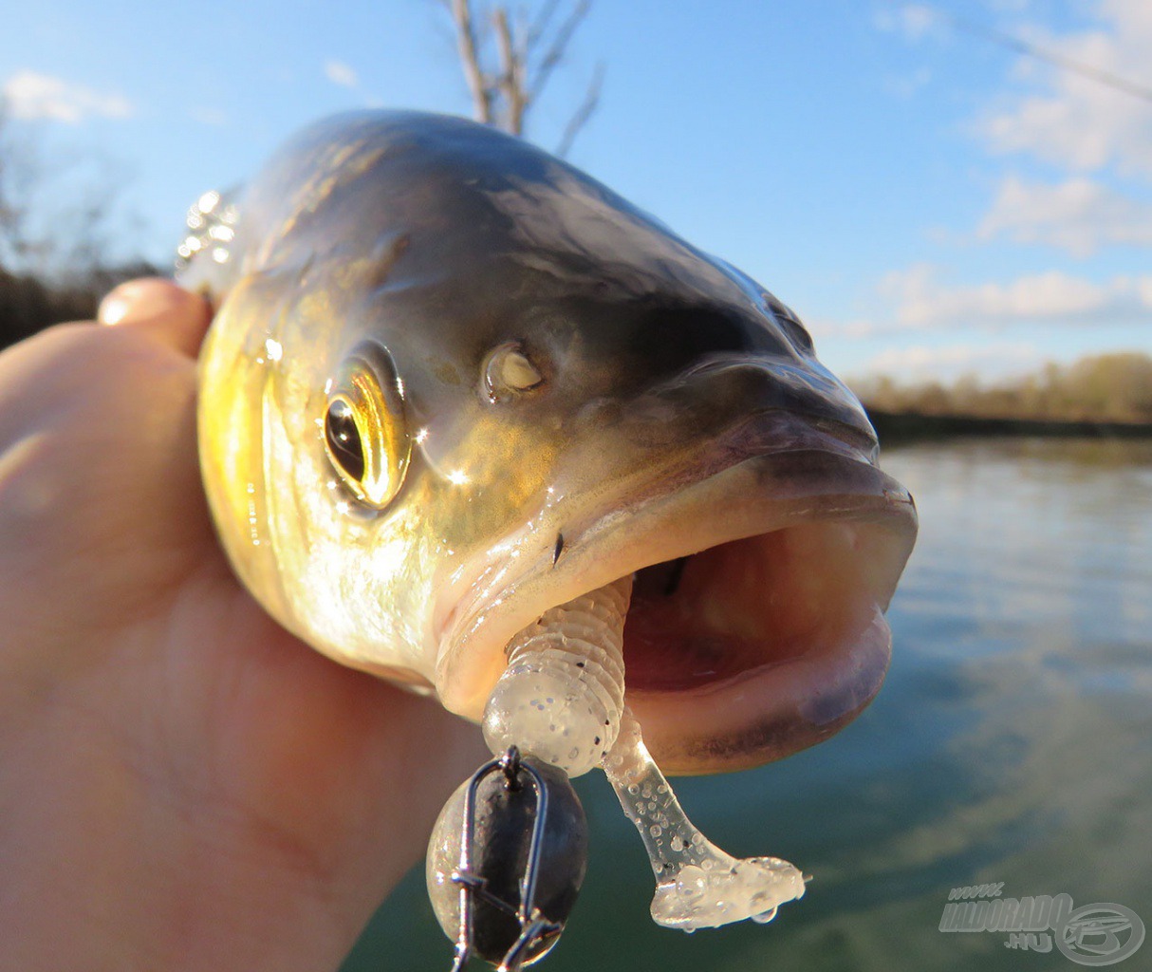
The real width of the lead weight located at (510, 860) is roughly 1.1 cm.
A gripper closing on the fish located at (534, 439) needs an opening of about 4.6 cm.
